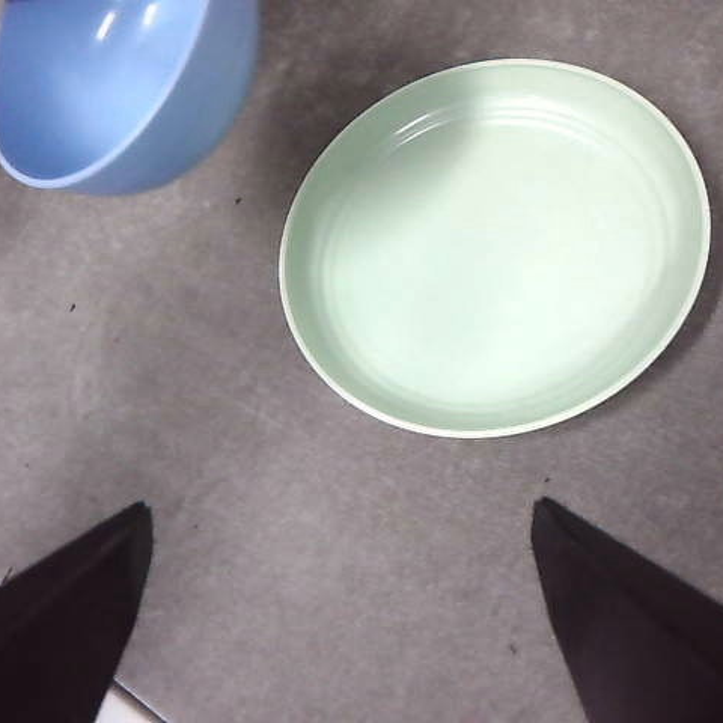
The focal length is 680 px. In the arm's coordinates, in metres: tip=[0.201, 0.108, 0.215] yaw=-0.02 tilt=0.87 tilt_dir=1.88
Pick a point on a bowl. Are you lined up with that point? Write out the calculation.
Bowl: at (121, 91)
Going straight down, the gripper lands at: (502, 611)
Error right in the picture: about -0.147 m
Error up in the picture: about 0.232 m
Picture right, in the arm's axes = (cos(yaw), sin(yaw)) = (cos(-0.02), sin(-0.02)) = (1.000, -0.020)
Picture up, in the arm's axes = (-sin(yaw), cos(yaw)) = (0.020, 1.000)
Move = error right * picture right + error up * picture up = -0.147 * (1.000, -0.020) + 0.232 * (0.020, 1.000) = (-0.142, 0.235) m
Target = tip + move = (0.201, 0.108) + (-0.142, 0.235) = (0.059, 0.343) m
Distance to move = sqrt((-0.142)^2 + 0.235^2) = 0.275 m
Lined up (within 0.02 m)? 0.275 >= 0.02, so no
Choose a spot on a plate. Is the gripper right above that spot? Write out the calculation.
Plate: at (496, 249)
Going straight down, the gripper lands at: (502, 611)
Error right in the picture: about 0.014 m
Error up in the picture: about 0.169 m
Picture right, in the arm's axes = (cos(yaw), sin(yaw)) = (cos(-0.02), sin(-0.02)) = (1.000, -0.020)
Picture up, in the arm's axes = (-sin(yaw), cos(yaw)) = (0.020, 1.000)
Move = error right * picture right + error up * picture up = 0.014 * (1.000, -0.020) + 0.169 * (0.020, 1.000) = (0.017, 0.169) m
Target = tip + move = (0.201, 0.108) + (0.017, 0.169) = (0.218, 0.277) m
Distance to move = sqrt(0.017^2 + 0.169^2) = 0.170 m
Lined up (within 0.02 m)? 0.170 >= 0.02, so no
